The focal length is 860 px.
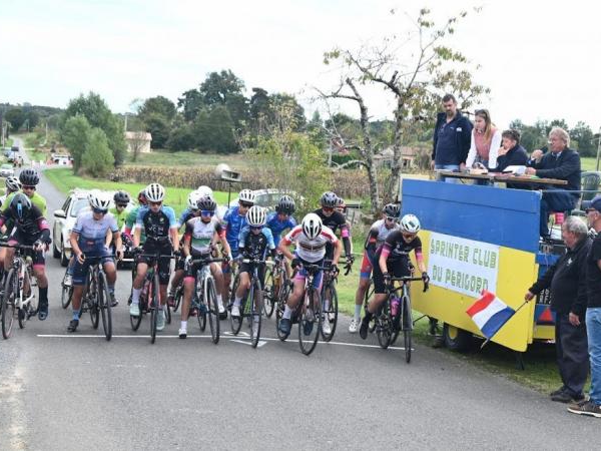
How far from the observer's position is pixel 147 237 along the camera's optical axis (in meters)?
12.0

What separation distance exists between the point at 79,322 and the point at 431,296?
5207 mm

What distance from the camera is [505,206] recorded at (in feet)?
33.9

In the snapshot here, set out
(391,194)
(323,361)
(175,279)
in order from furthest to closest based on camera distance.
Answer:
(391,194), (175,279), (323,361)

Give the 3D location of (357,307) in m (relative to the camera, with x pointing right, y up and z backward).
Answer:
(0.88, -1.27, -13.33)

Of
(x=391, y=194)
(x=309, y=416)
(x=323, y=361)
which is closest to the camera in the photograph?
(x=309, y=416)

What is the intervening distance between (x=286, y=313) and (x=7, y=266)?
3.94 meters

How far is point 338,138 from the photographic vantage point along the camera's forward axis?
31.7 m

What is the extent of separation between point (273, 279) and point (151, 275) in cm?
235

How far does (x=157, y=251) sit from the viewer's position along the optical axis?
11.9 m

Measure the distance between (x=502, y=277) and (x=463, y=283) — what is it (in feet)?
3.21

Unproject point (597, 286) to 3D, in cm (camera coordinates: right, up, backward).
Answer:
(294, -60, -842)

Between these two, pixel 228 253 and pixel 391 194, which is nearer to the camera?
pixel 228 253

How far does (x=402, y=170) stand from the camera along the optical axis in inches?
1335

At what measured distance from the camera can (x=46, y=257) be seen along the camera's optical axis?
78.1 feet

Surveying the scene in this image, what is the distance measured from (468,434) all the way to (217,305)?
184 inches

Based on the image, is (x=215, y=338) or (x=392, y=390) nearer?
(x=392, y=390)

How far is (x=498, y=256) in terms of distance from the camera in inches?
412

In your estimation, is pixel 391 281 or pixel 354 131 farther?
pixel 354 131

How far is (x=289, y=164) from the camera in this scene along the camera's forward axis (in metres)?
31.5

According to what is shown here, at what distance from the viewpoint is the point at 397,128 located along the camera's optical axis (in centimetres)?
3022

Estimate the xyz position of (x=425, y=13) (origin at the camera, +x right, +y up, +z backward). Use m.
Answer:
(4.25, 7.22, -29.08)

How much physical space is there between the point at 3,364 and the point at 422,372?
15.9 feet
